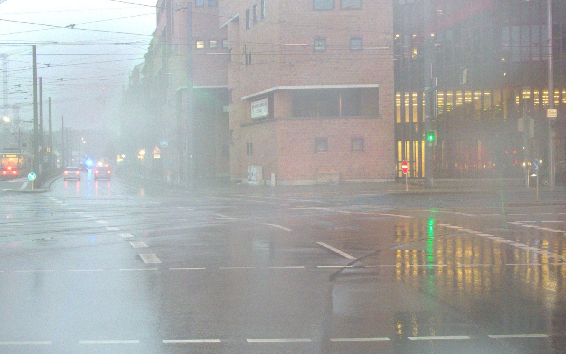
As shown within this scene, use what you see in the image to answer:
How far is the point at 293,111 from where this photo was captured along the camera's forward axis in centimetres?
6854

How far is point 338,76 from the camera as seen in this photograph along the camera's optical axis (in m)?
66.8

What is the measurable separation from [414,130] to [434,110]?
28.5 ft

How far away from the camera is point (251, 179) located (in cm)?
7872

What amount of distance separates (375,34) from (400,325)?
5853cm

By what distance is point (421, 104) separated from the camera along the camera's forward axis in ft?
218

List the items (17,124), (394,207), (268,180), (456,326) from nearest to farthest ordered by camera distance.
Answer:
(456,326) < (394,207) < (17,124) < (268,180)

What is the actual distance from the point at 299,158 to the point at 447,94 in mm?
12603

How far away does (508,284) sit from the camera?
140 ft

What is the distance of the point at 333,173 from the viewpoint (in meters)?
65.5

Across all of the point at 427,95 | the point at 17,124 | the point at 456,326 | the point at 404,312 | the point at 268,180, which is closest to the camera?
the point at 456,326

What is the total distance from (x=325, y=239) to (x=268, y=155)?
8.82 metres

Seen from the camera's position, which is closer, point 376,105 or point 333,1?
point 376,105

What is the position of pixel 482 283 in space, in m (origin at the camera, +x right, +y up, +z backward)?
(8.54, -4.64, -42.81)

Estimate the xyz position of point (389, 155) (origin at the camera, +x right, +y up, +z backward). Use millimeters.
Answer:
(7188, 1194, -66707)

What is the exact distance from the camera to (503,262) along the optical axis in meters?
42.7

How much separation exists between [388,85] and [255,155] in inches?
572

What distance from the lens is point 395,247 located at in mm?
66804

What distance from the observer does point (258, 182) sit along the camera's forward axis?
73.9 meters

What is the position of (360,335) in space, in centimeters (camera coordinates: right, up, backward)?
(69, -139, -874)

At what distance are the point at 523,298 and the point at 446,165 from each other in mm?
23991

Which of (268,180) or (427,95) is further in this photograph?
(268,180)

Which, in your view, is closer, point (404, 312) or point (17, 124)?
point (404, 312)
